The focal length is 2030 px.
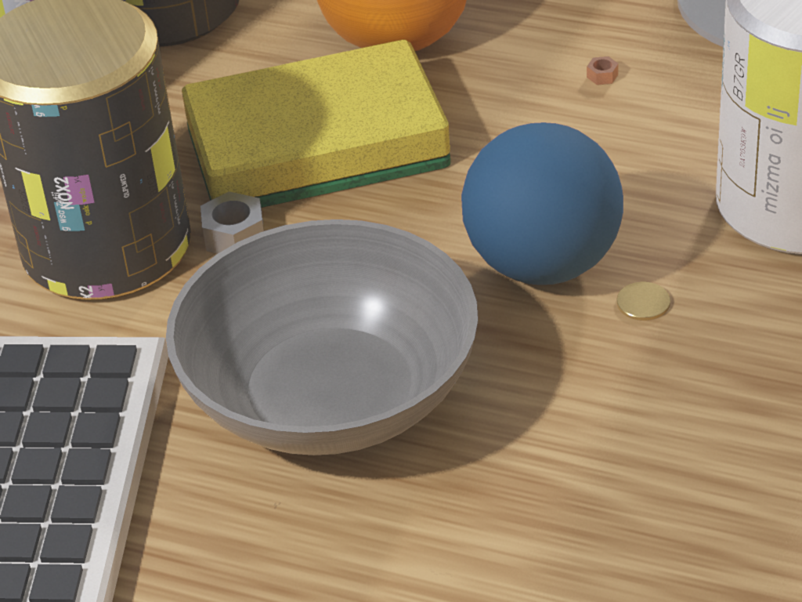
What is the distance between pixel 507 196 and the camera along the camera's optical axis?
2.640 ft

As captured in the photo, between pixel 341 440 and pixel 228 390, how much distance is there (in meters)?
0.07

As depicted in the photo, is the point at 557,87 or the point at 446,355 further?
the point at 557,87

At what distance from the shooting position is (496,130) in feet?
3.04

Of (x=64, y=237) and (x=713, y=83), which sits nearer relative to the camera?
(x=64, y=237)

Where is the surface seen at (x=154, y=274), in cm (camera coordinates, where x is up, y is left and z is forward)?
(1.1, 10.4, 85.5)

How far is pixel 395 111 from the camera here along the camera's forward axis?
900 mm

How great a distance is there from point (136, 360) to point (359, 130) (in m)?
0.16

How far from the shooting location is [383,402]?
31.33 inches

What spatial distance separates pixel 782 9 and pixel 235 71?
0.956 feet

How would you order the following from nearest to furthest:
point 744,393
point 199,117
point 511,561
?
point 511,561
point 744,393
point 199,117

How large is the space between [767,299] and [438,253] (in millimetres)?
138

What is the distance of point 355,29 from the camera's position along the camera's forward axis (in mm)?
945

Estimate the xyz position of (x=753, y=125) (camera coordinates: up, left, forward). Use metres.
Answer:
(0.070, -0.141, 0.814)

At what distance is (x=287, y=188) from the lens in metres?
0.89

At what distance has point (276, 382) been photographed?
80.8cm

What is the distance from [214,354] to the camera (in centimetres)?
80.6

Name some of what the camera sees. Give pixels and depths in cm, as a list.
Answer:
- bowl (323,335): 82.7 cm
- ball (542,203): 80.1 cm
